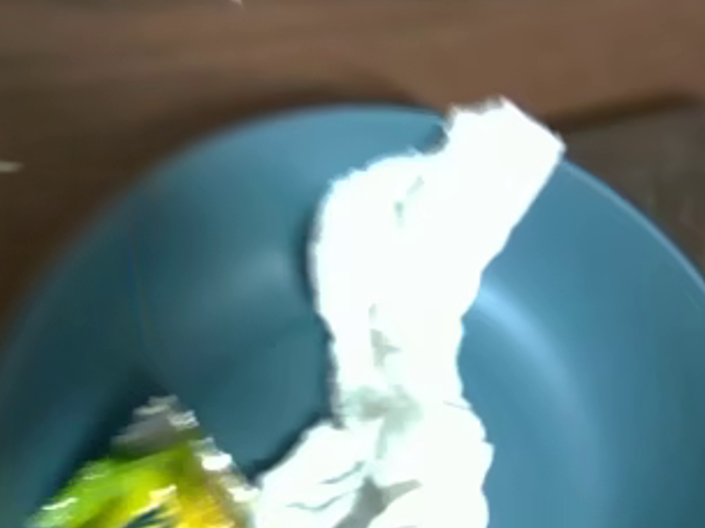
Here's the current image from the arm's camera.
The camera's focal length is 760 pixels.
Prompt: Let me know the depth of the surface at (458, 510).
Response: about 20.2cm

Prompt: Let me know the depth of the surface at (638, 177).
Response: about 27.8cm

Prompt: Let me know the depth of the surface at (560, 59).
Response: about 28.6cm

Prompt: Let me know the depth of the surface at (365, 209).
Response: about 19.9cm

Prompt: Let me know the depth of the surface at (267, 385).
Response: about 21.0cm

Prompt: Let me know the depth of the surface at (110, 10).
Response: about 23.9cm

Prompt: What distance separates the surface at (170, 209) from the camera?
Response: about 17.8cm

